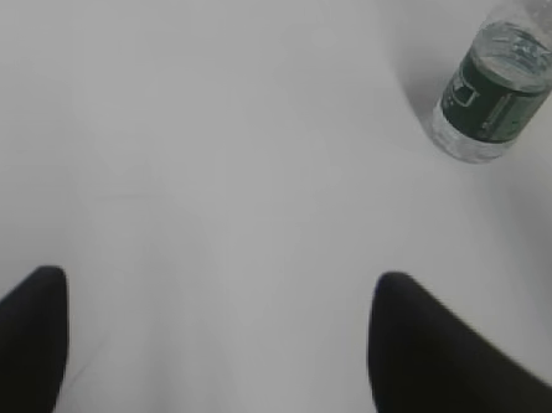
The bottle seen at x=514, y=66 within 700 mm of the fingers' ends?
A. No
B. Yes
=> B.
